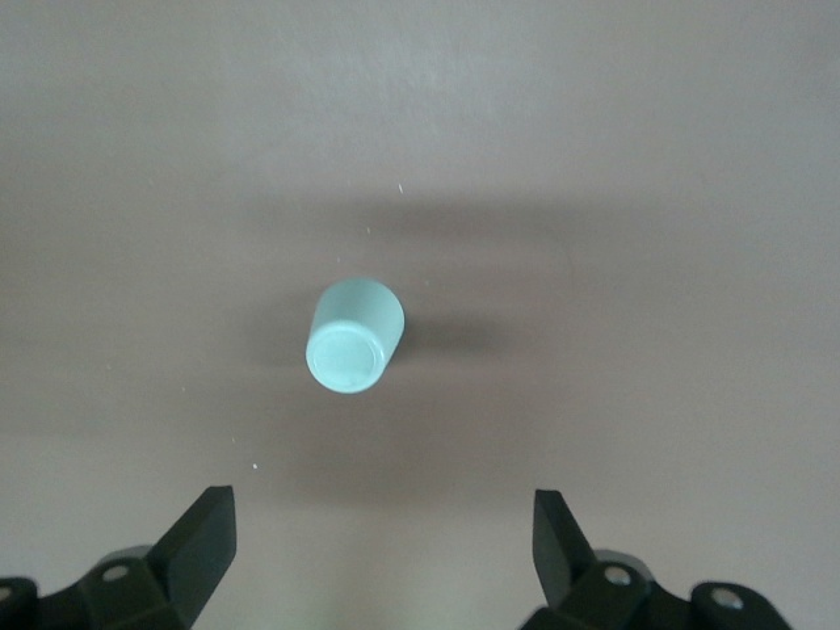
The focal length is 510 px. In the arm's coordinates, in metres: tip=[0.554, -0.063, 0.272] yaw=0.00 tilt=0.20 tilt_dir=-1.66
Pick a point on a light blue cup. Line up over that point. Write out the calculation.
Light blue cup: pixel (357, 328)
Spot straight below the gripper: (412, 285)
Offset right in the picture ~ -0.036 m
Offset up in the picture ~ -0.009 m
Picture right, in the arm's axes = (cos(yaw), sin(yaw)) = (cos(0.00), sin(0.00)) = (1.000, 0.000)
Picture up, in the arm's axes = (-sin(yaw), cos(yaw)) = (0.000, 1.000)
Move = offset right * picture right + offset up * picture up = -0.036 * (1.000, 0.000) + (-0.009) * (0.000, 1.000) = (-0.036, -0.009) m
Target = tip + move = (0.554, -0.063) + (-0.036, -0.009) = (0.518, -0.072) m
Length of the move = sqrt((-0.036)**2 + (-0.009)**2) = 0.037 m
Lined up before the move (within 0.02 m)? 0.037 >= 0.02, so no
